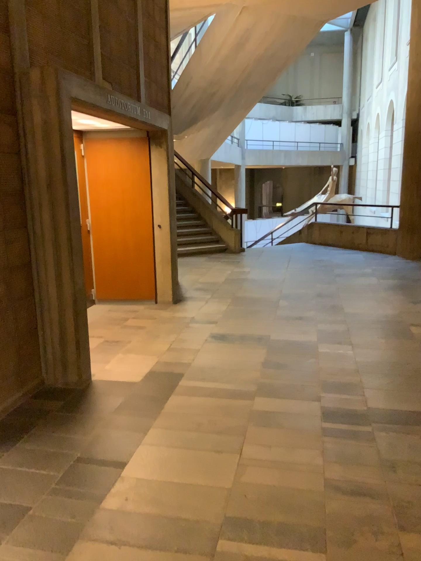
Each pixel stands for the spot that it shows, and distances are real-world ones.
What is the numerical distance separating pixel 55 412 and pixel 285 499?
1662mm

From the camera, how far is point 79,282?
347 centimetres

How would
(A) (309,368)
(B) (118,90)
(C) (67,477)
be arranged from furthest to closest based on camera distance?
(B) (118,90), (A) (309,368), (C) (67,477)

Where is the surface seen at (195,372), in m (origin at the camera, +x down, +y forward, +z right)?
(0.78, 3.70, -0.11)

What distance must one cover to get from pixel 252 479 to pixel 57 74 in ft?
9.30

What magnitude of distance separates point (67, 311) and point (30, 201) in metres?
0.83

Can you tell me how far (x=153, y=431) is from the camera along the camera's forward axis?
286 centimetres

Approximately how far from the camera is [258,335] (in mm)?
4484

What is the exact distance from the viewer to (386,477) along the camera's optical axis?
237cm

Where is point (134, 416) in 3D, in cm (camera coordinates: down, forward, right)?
(92, 305, -49)

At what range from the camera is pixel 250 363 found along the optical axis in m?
3.84

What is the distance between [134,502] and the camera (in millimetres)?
2240

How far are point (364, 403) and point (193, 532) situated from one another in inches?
62.1

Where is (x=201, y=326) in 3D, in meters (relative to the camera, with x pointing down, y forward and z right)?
(0.53, 4.76, -0.08)

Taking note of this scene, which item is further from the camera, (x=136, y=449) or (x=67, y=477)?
(x=136, y=449)

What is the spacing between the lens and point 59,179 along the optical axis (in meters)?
3.24

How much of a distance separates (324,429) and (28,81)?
290cm

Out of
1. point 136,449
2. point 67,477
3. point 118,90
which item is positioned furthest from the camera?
point 118,90

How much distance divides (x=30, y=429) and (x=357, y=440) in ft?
6.46

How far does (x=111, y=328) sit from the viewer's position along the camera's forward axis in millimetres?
4820

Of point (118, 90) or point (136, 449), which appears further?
point (118, 90)

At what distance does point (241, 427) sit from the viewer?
2.88 metres
